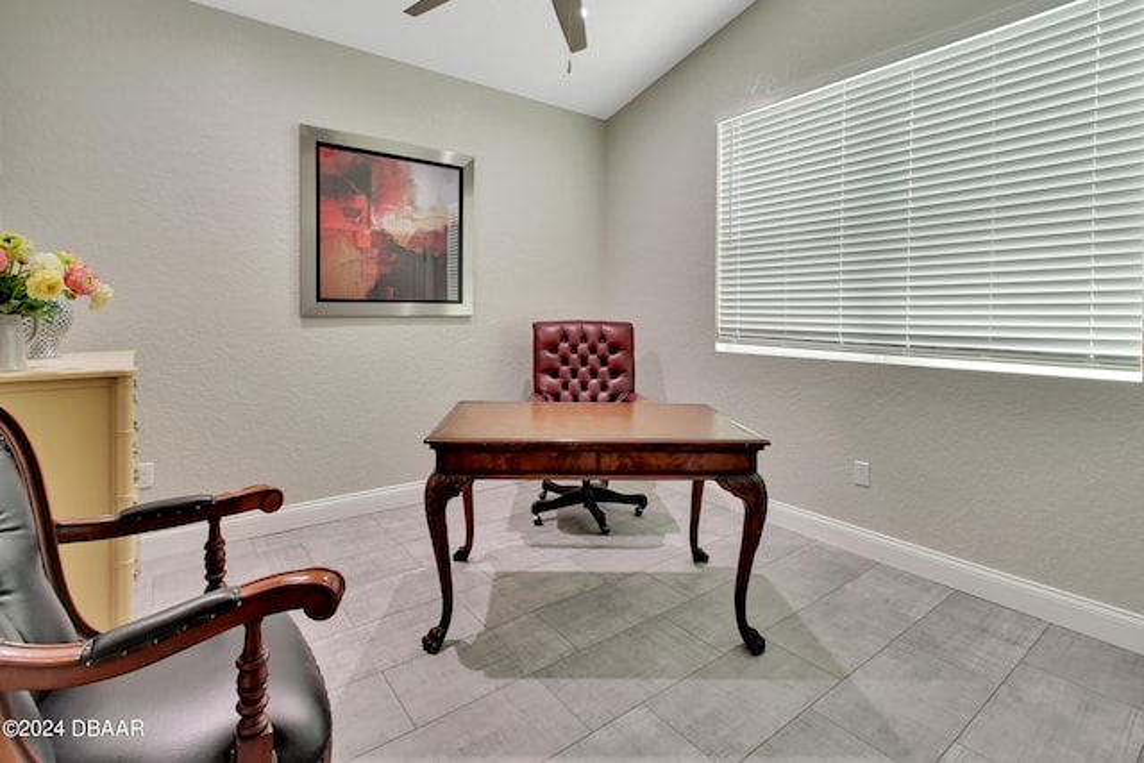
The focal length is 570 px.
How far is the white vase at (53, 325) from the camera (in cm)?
211.9
